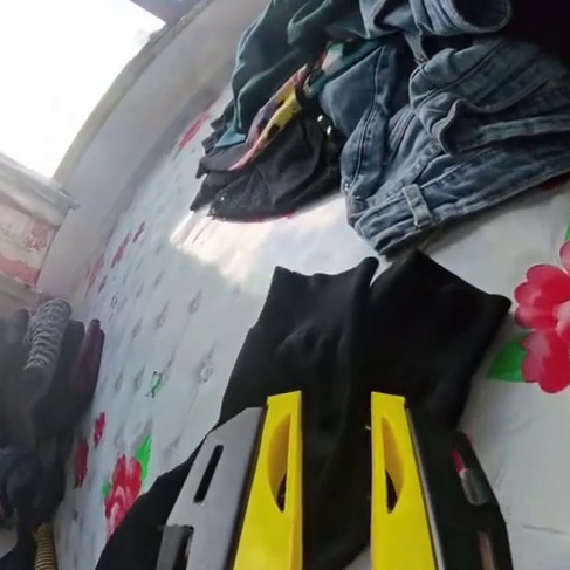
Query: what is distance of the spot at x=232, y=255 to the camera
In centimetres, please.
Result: about 53.8 centimetres
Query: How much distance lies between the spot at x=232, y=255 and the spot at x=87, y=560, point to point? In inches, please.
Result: about 30.2 inches
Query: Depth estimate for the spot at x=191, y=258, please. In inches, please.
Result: about 26.1 inches
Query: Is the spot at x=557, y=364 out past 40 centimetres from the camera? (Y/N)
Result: N
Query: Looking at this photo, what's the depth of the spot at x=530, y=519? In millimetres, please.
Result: about 122 millimetres
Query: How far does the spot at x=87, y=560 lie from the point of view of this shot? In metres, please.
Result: about 0.518 metres
